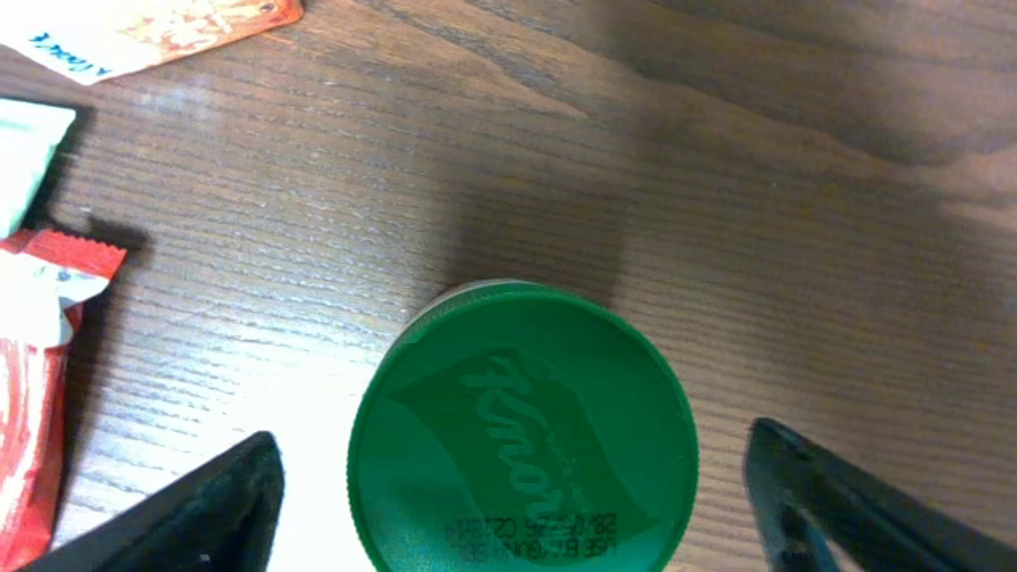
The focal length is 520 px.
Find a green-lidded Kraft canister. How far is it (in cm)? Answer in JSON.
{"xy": [525, 466], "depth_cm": 9.1}
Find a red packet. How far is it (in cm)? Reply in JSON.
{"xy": [58, 267], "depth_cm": 14.8}
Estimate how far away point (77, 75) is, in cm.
15.3
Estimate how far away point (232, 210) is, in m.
0.169
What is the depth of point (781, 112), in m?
0.186
